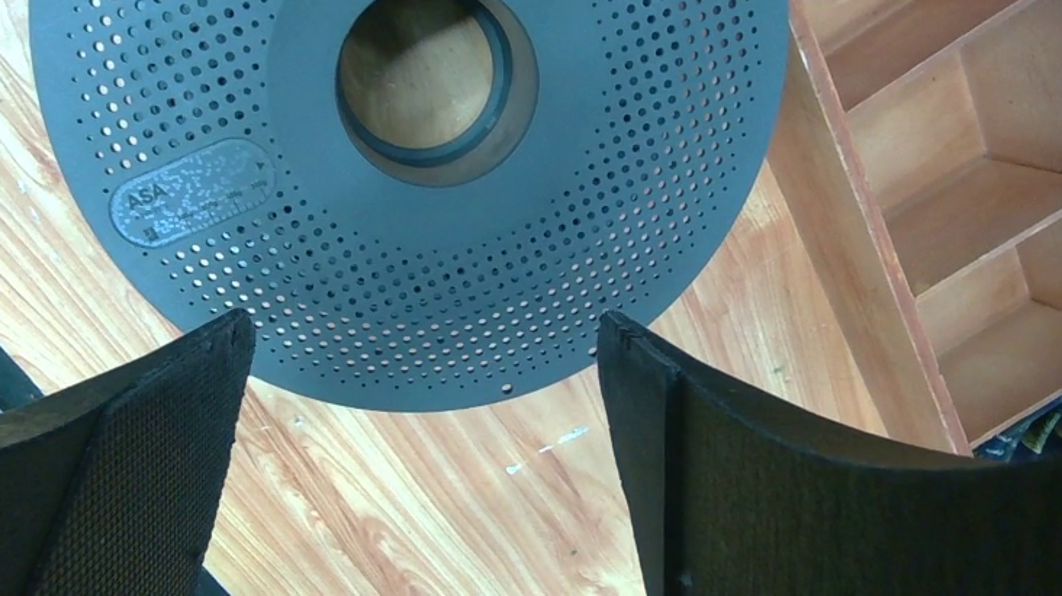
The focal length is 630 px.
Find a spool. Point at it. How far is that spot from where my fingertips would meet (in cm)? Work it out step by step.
Where the fingertips would meet: at (426, 326), depth ≈ 14.9 cm
Spool: at (412, 109), depth ≈ 23.1 cm
Ahead = object depth - fingertip depth = 23.1 - 14.9 = 8.2 cm
Right of the fingertips ≈ -0.8 cm
Down from the fingertips ≈ -6.9 cm
Straight-line distance = √(ahead² + right² + down²) = √(8.2² + (-0.8)² + (-6.9)²) = 10.7 cm
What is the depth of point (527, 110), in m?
0.180
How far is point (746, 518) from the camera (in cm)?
7.5
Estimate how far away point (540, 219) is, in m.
0.181
